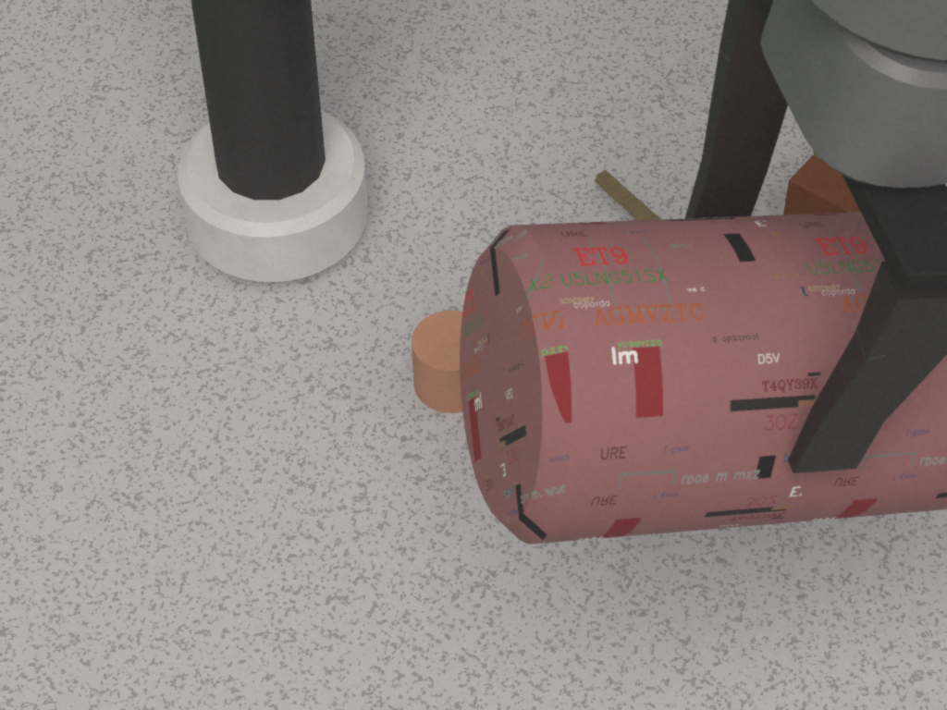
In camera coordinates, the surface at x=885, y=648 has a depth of 72.0 cm.
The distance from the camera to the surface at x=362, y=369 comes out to 80.0 cm.
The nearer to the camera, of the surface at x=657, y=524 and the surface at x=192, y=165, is the surface at x=657, y=524.
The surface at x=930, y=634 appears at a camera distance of 72.3 cm.
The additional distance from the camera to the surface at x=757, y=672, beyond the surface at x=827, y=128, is 22.6 cm.
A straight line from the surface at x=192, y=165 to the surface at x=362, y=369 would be 10.9 cm long.
